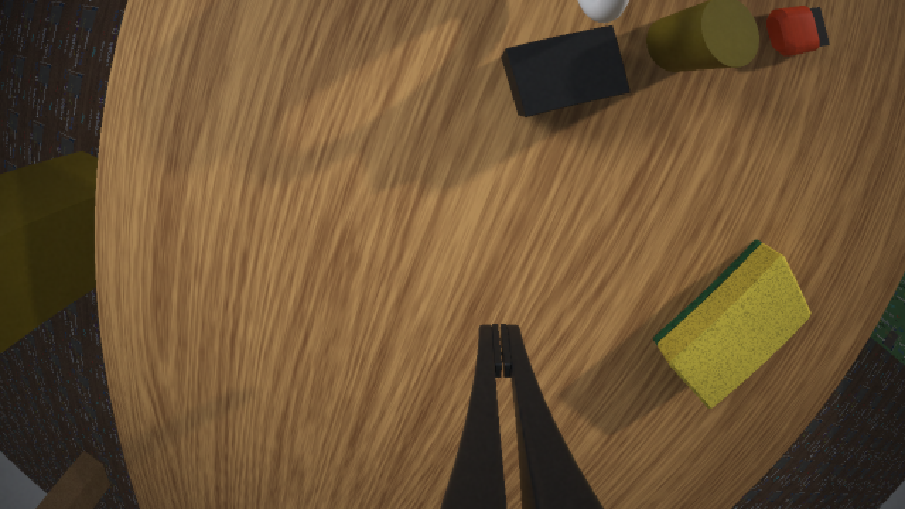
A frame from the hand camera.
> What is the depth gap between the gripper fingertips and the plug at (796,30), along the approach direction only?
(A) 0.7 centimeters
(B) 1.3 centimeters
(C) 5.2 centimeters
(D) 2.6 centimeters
C
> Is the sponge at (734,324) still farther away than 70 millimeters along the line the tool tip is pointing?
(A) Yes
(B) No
B
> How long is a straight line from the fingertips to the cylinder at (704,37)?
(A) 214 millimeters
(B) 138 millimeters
B
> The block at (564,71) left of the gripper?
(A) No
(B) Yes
A
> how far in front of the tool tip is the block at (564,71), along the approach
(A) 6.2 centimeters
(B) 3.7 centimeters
B
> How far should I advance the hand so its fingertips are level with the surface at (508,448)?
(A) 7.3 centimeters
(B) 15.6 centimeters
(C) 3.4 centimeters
A
